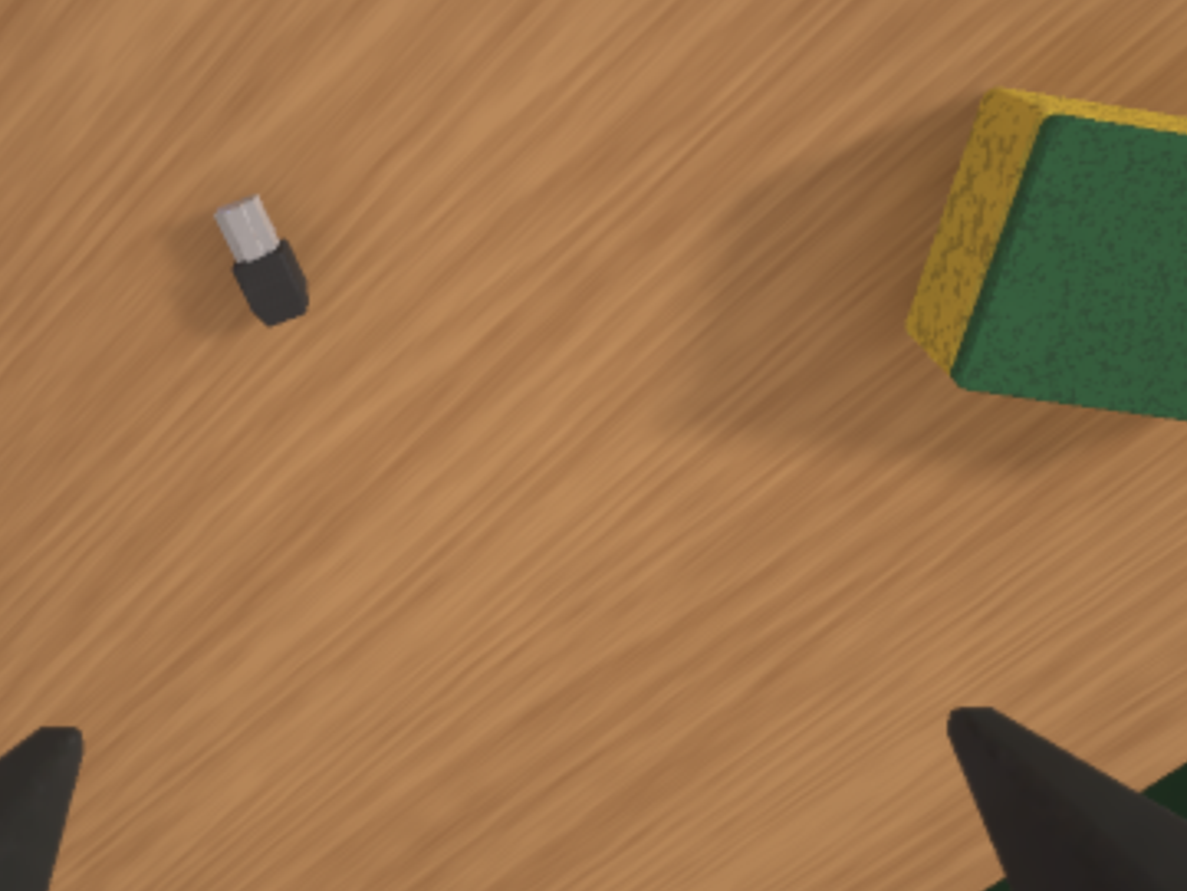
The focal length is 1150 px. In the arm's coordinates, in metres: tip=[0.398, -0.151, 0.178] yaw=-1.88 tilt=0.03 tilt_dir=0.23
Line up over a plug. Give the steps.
Plug: pixel (264, 264)
Going straight down, the gripper lands at: (476, 206)
Error right in the image: about -0.057 m
Error up in the image: about -0.011 m
Image right, in the arm's axes = (cos(yaw), sin(yaw)) = (cos(-1.88), sin(-1.88)) = (-0.304, -0.953)
Image up, in the arm's axes = (-sin(yaw), cos(yaw)) = (0.953, -0.304)
Move = error right * image right + error up * image up = -0.057 * (-0.304, -0.953) + (-0.011) * (0.953, -0.304) = (0.007, 0.058) m
Target = tip + move = (0.398, -0.151) + (0.007, 0.058) = (0.405, -0.093) m
Length of the move = sqrt(0.007^2 + 0.058^2) = 0.058 m
Lined up already (within 0.02 m)? 0.058 >= 0.02, so no
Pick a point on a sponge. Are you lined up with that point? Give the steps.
Sponge: pixel (1182, 264)
Going straight down, the gripper lands at: (476, 206)
Error right in the image: about 0.175 m
Error up in the image: about -0.004 m
Image right, in the arm's axes = (cos(yaw), sin(yaw)) = (cos(-1.88), sin(-1.88)) = (-0.304, -0.953)
Image up, in the arm's axes = (-sin(yaw), cos(yaw)) = (0.953, -0.304)
Move = error right * image right + error up * image up = 0.175 * (-0.304, -0.953) + (-0.004) * (0.953, -0.304) = (-0.057, -0.166) m
Target = tip + move = (0.398, -0.151) + (-0.057, -0.166) = (0.341, -0.317) m
Length of the move = sqrt((-0.057)^2 + (-0.166)^2) = 0.176 m
Lined up (within 0.02 m)? 0.176 >= 0.02, so no
